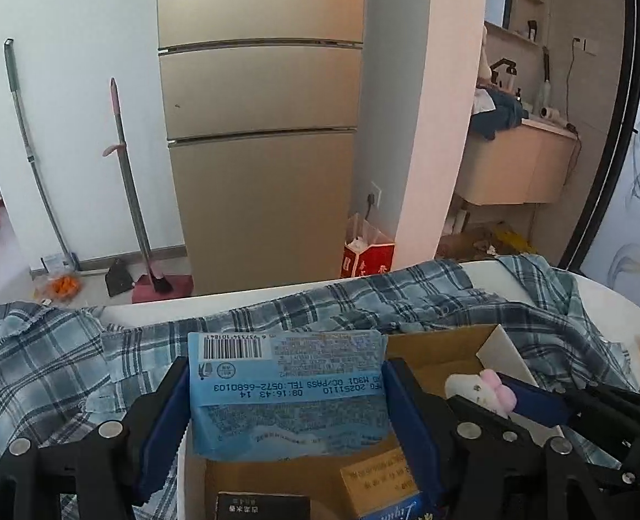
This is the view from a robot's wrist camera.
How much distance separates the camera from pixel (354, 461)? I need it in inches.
7.6 in.
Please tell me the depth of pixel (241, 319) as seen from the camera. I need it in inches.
11.5 in.
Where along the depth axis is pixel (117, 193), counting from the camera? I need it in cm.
126.3 cm.
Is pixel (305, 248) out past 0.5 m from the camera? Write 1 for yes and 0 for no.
1
